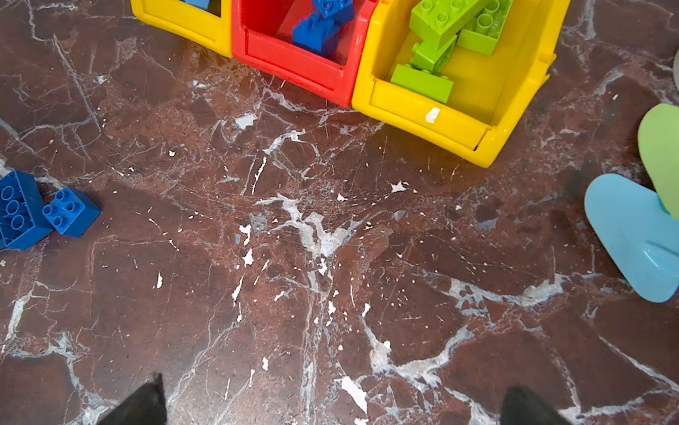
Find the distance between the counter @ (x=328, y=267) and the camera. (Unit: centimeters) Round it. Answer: ~29 cm
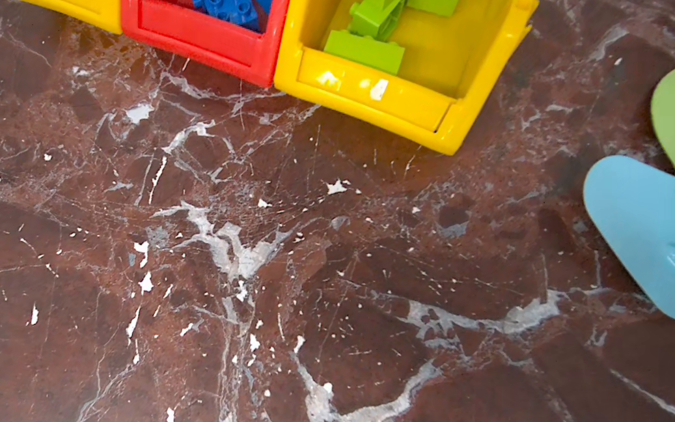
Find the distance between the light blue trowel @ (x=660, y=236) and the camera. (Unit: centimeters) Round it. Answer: ~30 cm
